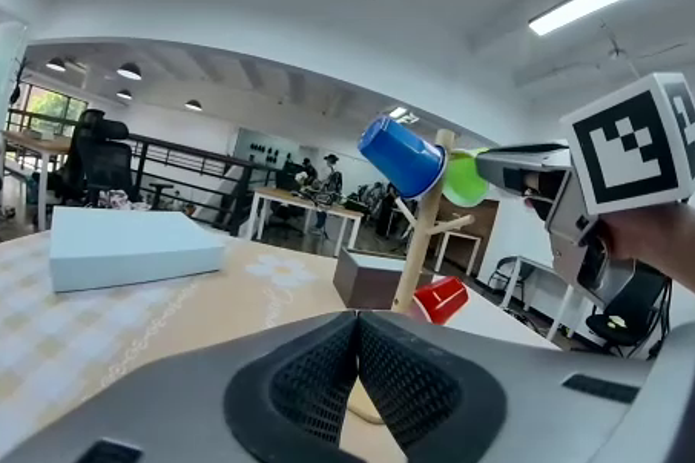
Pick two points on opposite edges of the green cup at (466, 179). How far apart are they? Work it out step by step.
Real size ≈ 6.1 cm
Endpoints: (457, 206), (474, 156)
Size in pixels = √((474 − 457)² + (206 − 156)²) = 53 px
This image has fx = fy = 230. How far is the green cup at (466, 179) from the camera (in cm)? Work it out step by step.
Depth = focal length × real size ÷ size in pixels = 230 × 6.1 ÷ 53 = 26.5 cm
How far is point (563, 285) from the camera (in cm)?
230.4
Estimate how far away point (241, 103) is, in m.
4.644
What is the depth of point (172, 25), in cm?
206.6
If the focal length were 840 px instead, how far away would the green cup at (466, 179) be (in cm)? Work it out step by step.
Depth = focal length × real size ÷ size in pixels = 840 × 6.1 ÷ 53 = 96.7 cm
